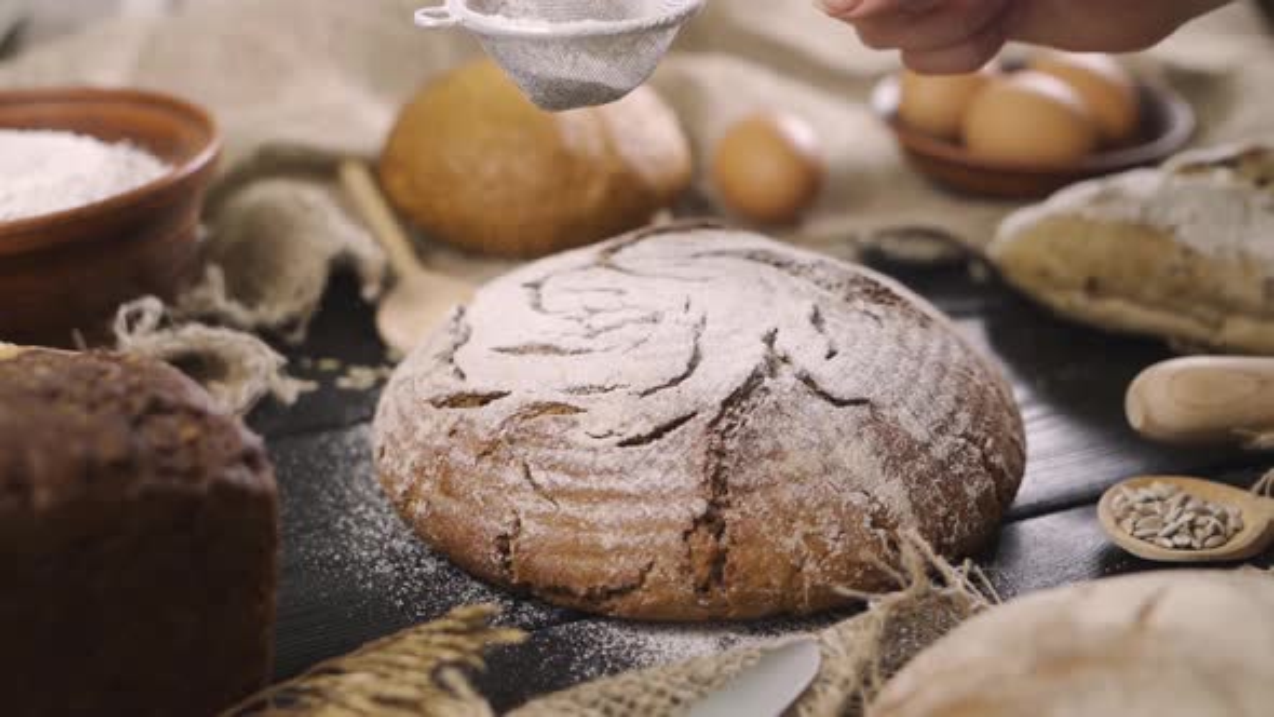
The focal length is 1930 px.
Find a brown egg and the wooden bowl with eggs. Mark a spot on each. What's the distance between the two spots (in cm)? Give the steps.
Brown egg: at (1031, 122), depth ≈ 93.5 cm
Wooden bowl with eggs: at (1033, 126), depth ≈ 93.5 cm
Gap in the image plane ≈ 0.2 cm
Depth gap = 93.5 - 93.5 = 0.0 cm
Distance = sqrt(gap in the image plane^2 + depth gap^2) = sqrt(0.2^2 + 0.0^2) = 0.2 cm
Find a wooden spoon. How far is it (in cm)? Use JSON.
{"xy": [413, 279], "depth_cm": 90.7}
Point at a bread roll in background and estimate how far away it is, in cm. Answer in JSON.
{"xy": [530, 165], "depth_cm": 91.4}
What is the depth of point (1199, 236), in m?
0.835
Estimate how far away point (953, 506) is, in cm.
68.4
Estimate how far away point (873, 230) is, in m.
0.961
